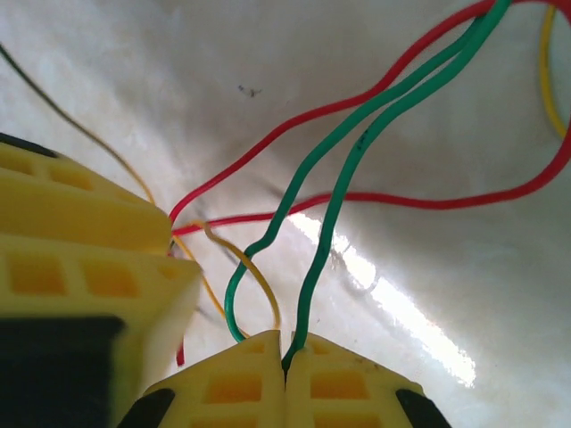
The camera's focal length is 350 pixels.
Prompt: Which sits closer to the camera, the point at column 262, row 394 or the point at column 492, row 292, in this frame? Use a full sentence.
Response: Of the point at column 262, row 394 and the point at column 492, row 292, the shallower in depth is the point at column 262, row 394.

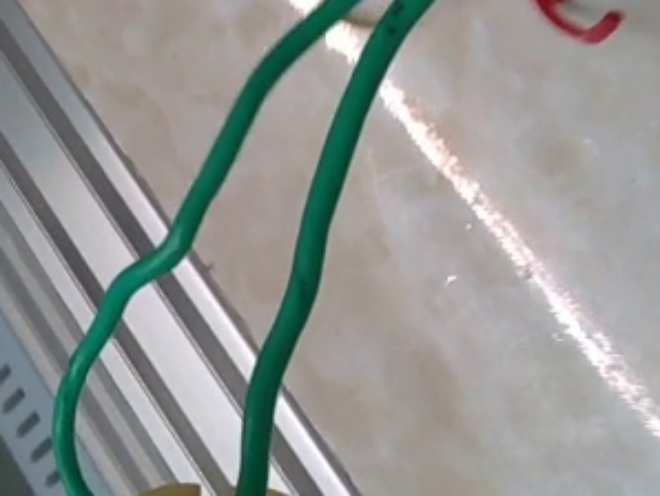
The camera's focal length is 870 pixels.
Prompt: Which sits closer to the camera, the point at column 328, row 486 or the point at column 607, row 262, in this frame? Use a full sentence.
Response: Of the point at column 328, row 486 and the point at column 607, row 262, the shallower in depth is the point at column 607, row 262.

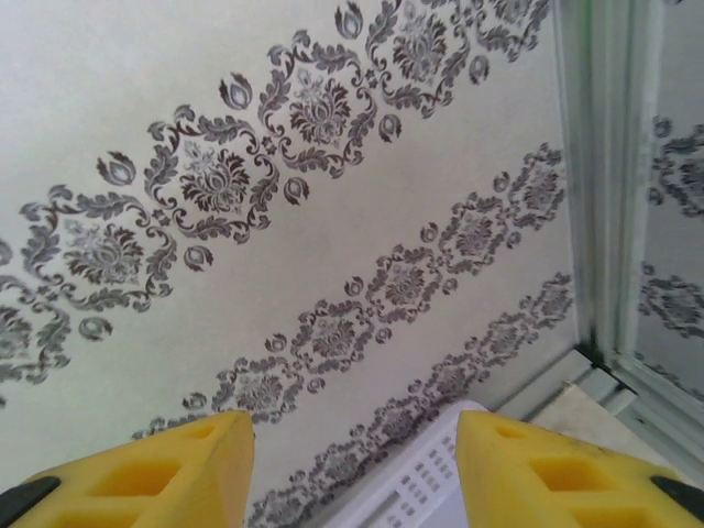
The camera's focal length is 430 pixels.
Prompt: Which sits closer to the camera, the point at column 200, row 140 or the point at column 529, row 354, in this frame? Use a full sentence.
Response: Of the point at column 200, row 140 and the point at column 529, row 354, the shallower in depth is the point at column 200, row 140.

